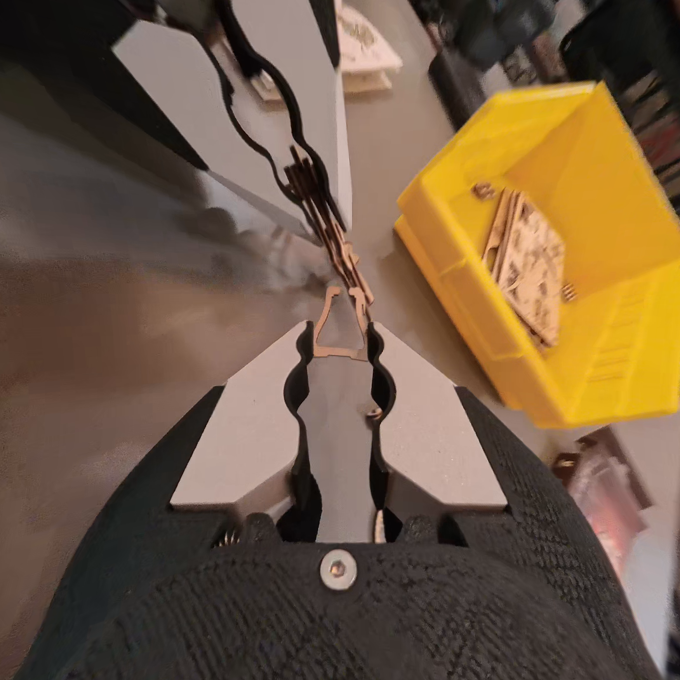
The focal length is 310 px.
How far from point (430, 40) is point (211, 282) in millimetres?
448

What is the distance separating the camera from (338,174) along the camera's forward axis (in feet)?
0.474

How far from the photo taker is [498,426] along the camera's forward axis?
80 millimetres

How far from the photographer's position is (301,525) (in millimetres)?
156

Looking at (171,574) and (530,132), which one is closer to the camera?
(171,574)

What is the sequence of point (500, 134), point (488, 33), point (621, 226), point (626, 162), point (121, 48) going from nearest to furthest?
point (121, 48) < point (500, 134) < point (626, 162) < point (621, 226) < point (488, 33)

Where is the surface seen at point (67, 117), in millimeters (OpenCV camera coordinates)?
(-134, -109, 160)

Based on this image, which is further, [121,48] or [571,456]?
[571,456]

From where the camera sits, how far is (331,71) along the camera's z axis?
4.83 inches

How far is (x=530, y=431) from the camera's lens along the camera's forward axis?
278 mm

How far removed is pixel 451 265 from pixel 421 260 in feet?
0.124

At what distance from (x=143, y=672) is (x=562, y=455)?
346 mm

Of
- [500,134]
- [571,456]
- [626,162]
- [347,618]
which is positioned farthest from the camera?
[626,162]

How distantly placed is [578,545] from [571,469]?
274 mm

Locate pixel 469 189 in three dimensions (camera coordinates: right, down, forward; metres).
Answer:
(0.137, -0.157, 0.339)

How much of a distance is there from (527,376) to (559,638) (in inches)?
8.27

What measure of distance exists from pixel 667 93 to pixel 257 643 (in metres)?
1.771

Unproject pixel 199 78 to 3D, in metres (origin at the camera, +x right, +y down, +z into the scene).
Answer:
(-0.049, -0.091, 0.115)

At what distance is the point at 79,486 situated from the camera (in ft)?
0.393

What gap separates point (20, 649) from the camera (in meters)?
0.100

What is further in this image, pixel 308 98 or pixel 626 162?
pixel 626 162

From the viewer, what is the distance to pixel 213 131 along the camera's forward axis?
0.124 meters

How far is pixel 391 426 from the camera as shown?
80mm
